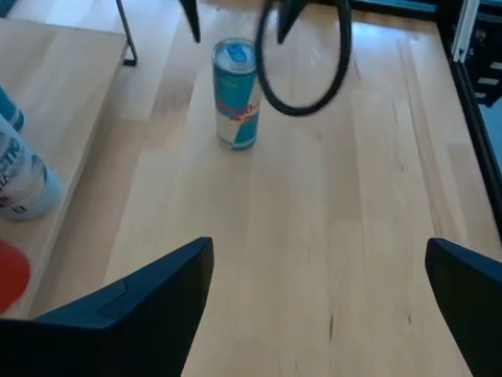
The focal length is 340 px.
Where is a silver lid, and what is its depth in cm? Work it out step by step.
Location: (234, 50)
Edge pixels: (213, 56), (253, 56)
Apparent span = 253 - 213 = 40 px
Actual span ≈ 4.0 cm
Distance from the camera = focal length × actual span / apparent span = 340 × 4.0 / 40 = 34.0 cm
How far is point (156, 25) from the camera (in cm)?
53.7
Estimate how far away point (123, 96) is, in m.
0.460
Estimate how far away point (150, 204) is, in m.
0.391
